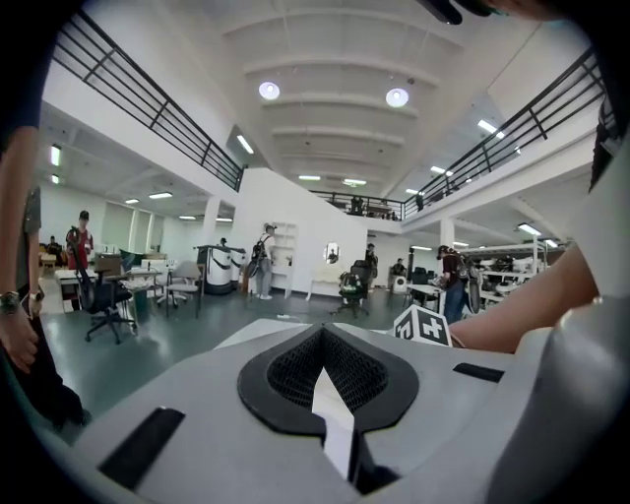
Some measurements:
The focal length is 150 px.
The image puts the spot at pixel (210, 259) at a depth of 262 cm.
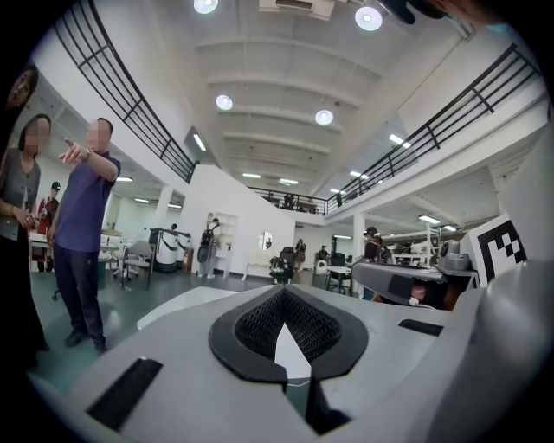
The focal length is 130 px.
The image puts the spot at pixel (338, 149) at a depth of 475 cm.
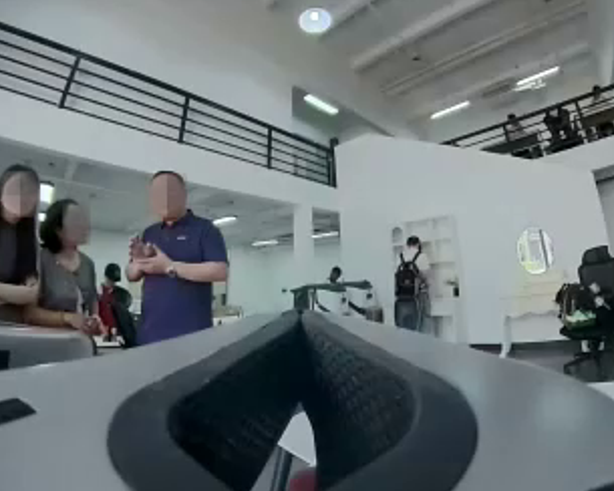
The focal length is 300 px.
The image puts the spot at pixel (298, 65) at a depth of 497 cm.
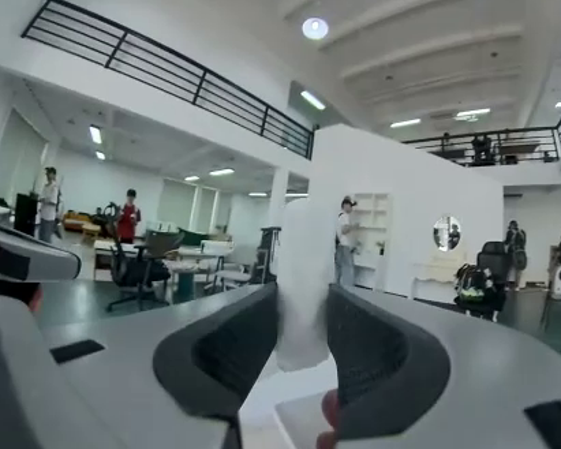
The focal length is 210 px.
The image puts the spot at pixel (369, 149) at a depth of 355 cm.
